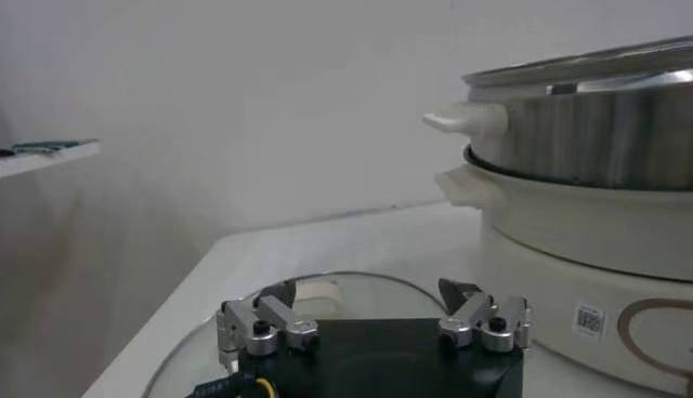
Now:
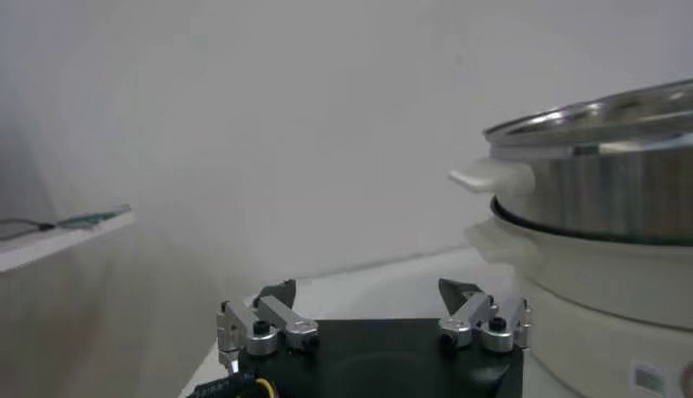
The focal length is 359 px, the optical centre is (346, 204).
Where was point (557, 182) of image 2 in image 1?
[530, 123]
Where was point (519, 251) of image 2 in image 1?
[486, 196]
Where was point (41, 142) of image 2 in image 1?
out of view
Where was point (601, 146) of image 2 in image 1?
[580, 85]
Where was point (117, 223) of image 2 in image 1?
[81, 152]
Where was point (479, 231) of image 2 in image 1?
[449, 178]
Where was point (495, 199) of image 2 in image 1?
[469, 147]
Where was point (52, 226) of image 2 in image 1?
[12, 153]
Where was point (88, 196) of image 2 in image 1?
[51, 124]
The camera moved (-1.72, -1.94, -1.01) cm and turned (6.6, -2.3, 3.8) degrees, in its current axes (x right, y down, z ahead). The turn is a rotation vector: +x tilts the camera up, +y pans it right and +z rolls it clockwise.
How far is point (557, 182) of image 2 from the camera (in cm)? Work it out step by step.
Match in image 1: (530, 123)
Lens distortion: small
With the camera's turn undone = (530, 123) rotated by (-6.6, 2.3, -3.8) degrees = (540, 152)
Parallax in y = 152 - 182 = -30 px
Pixels from centre = 152 - 204 = -52 px
Depth = (focal length · move down - pixels from centre · move ahead) / parallax = (359 · (-1.94) - (-52) · (-1.01)) / (-30) = (-696.46 - 52.52) / (-30) = -748.98 / (-30) = 25.0 cm
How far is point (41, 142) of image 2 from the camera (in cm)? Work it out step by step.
Match in image 1: out of view, so can't triangulate
Depth ≈ 68.4 cm
